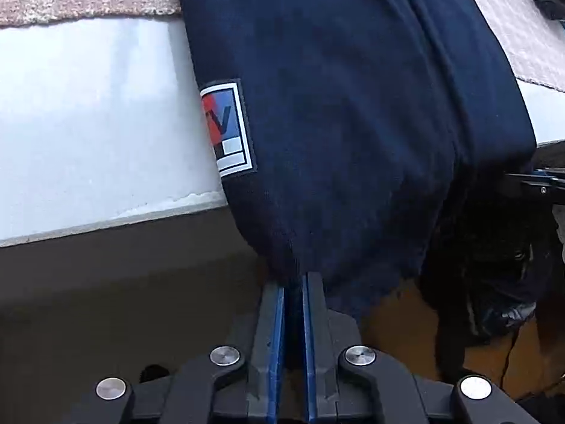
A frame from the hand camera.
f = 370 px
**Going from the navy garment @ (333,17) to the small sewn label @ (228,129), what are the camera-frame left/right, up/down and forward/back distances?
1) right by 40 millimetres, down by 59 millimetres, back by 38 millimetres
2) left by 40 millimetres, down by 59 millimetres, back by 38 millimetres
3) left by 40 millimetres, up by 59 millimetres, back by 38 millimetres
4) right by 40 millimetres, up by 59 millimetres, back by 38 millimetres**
2)

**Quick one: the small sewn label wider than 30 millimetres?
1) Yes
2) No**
2)

